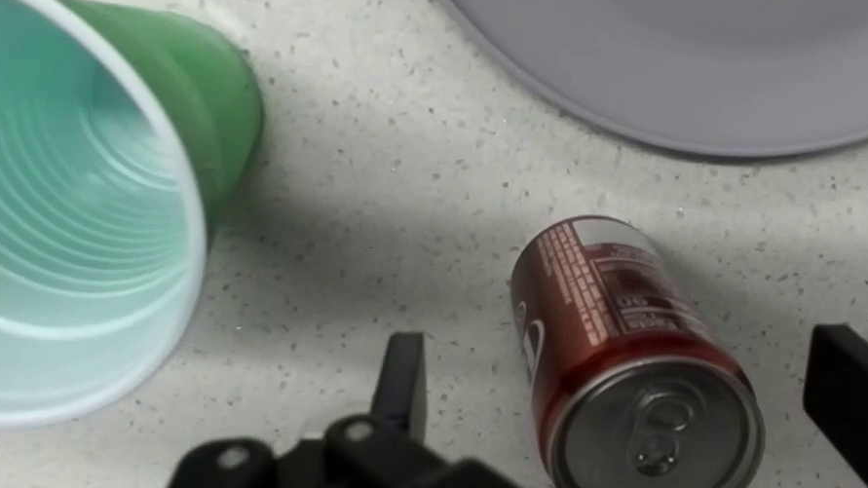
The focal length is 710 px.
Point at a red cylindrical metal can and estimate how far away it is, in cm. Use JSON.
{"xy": [613, 316], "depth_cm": 19.2}
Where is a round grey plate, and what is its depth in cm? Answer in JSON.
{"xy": [729, 52], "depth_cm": 23.8}
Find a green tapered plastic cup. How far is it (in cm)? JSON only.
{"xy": [194, 96], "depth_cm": 15.2}
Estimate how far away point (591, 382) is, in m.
0.18
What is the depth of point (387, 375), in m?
0.14
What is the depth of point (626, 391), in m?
0.18
